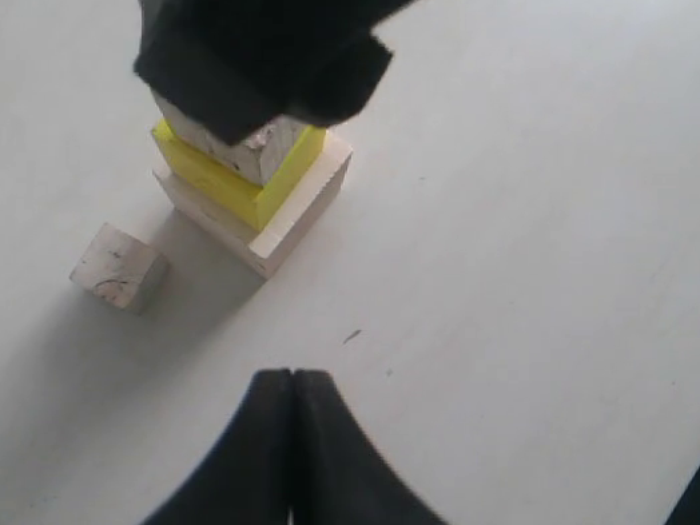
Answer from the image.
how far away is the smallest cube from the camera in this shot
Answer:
roughly 385 millimeters
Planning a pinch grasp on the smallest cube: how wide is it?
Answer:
roughly 47 millimeters
